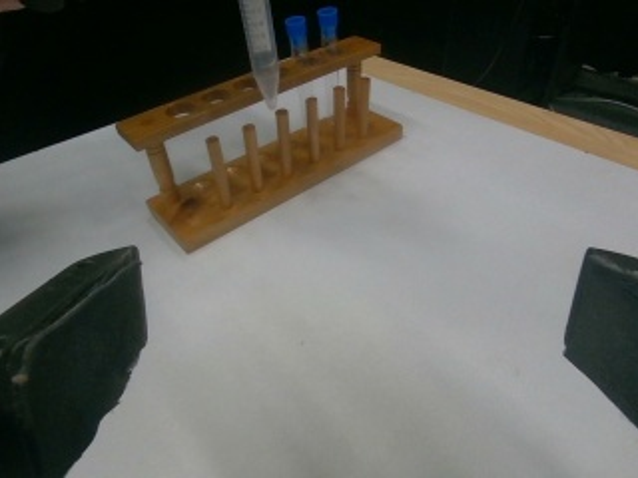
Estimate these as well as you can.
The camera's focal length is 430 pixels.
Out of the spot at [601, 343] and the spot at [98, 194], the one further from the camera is the spot at [98, 194].
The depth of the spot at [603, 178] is 36.6 centimeters.
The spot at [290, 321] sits 27.3 centimeters from the camera.
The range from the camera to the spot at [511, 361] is 24.5 centimeters.
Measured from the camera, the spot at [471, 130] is 43.6 centimeters away.
